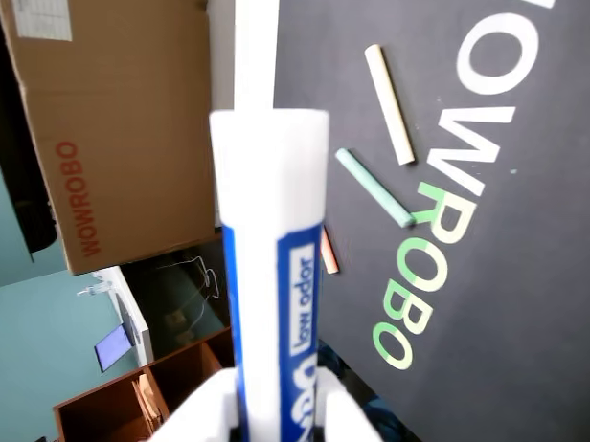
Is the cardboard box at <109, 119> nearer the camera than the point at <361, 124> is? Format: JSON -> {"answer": false}
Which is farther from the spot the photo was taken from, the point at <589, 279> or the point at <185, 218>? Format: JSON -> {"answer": "point at <185, 218>"}
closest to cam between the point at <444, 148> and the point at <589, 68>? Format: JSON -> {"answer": "point at <589, 68>"}
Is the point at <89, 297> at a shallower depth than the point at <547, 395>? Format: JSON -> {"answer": false}
